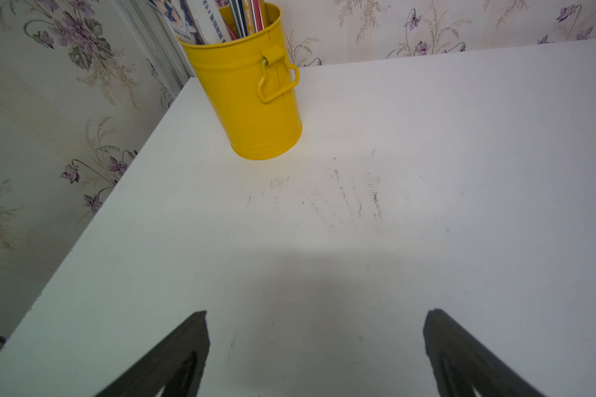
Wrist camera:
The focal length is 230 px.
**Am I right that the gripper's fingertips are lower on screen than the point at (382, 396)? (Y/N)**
N.

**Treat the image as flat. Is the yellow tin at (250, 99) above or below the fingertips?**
In the image, the yellow tin at (250, 99) is above the fingertips.

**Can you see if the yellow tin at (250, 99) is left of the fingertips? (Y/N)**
Y.

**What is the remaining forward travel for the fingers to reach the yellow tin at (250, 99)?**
Counting only the direction the gripper points, the yellow tin at (250, 99) is ahead of the jaw tips by 162 mm.

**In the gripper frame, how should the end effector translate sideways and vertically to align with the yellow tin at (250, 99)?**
The in-plane displacement from the gripper axis to the yellow tin at (250, 99) amounts to 64 mm to the left and 66 mm up.

